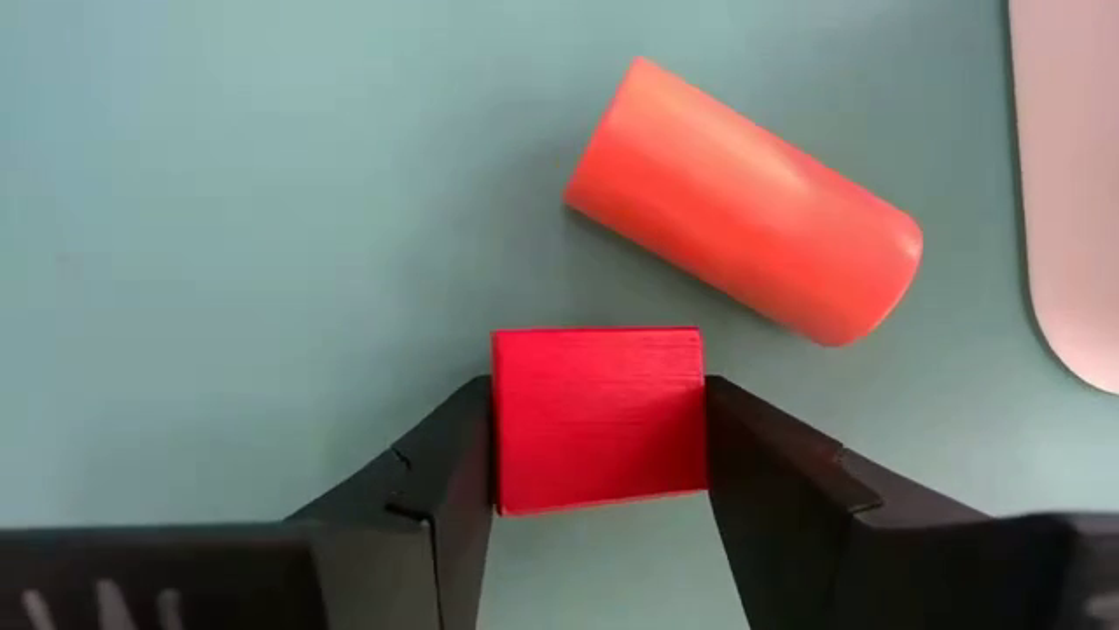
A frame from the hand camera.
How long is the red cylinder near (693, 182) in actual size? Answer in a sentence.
My estimate is 0.060 m.
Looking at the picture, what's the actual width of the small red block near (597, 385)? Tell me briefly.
0.036 m, roughly.
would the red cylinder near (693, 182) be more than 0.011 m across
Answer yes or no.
Yes
